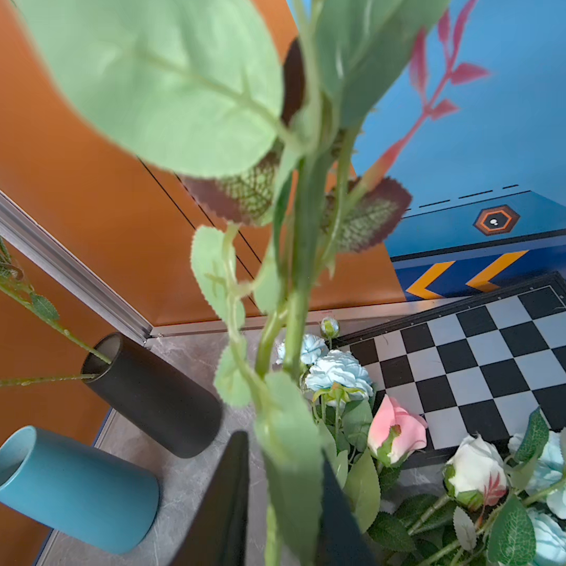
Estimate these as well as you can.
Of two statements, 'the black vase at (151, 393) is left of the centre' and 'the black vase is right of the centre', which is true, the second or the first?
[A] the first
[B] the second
A

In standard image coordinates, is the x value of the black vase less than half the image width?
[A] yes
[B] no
A

